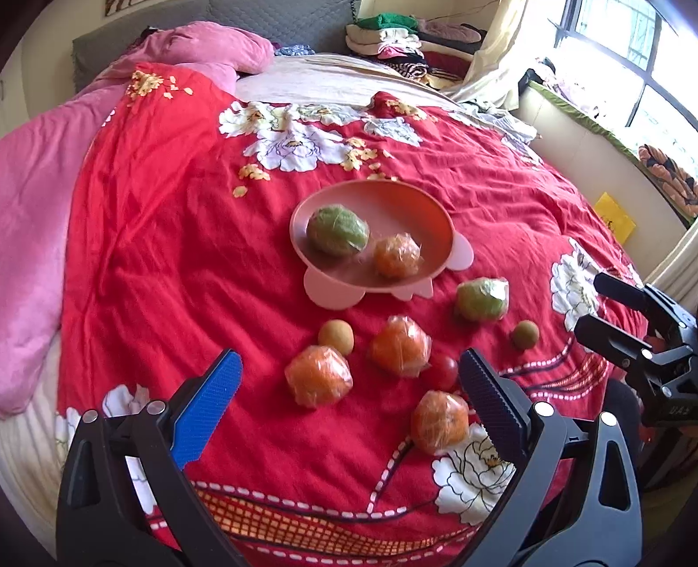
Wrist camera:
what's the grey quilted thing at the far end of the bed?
It's the bed's headboard.

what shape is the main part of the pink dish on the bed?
oval

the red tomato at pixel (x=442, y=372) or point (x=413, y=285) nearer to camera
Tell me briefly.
The red tomato at pixel (x=442, y=372) sits closer.

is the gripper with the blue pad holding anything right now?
no, nothing

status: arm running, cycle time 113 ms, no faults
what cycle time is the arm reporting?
113 ms

